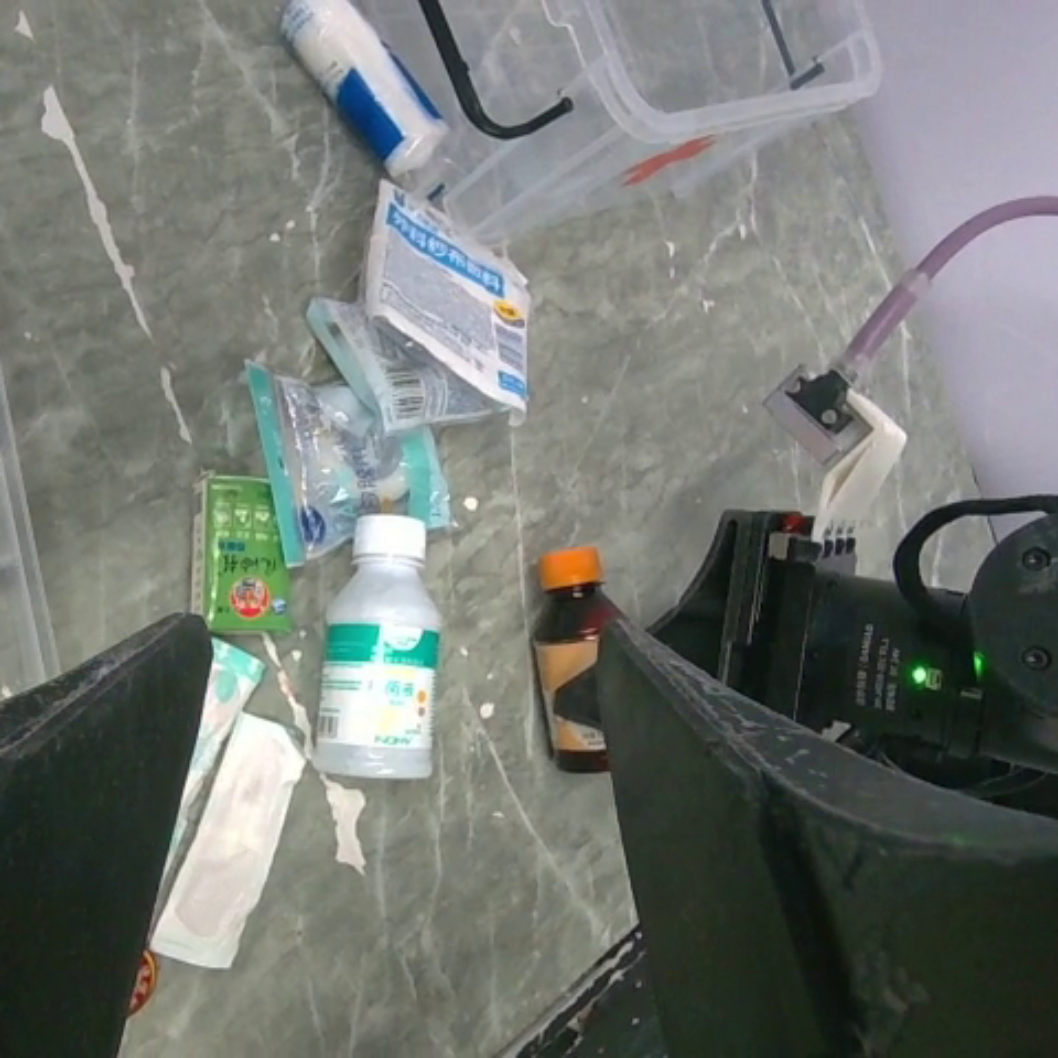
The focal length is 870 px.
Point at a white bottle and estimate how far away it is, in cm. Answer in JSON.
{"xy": [384, 618], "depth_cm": 32.1}
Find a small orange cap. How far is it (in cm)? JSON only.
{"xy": [571, 567], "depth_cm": 38.7}
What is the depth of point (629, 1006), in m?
0.411
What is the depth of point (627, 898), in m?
0.421
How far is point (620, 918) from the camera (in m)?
0.417
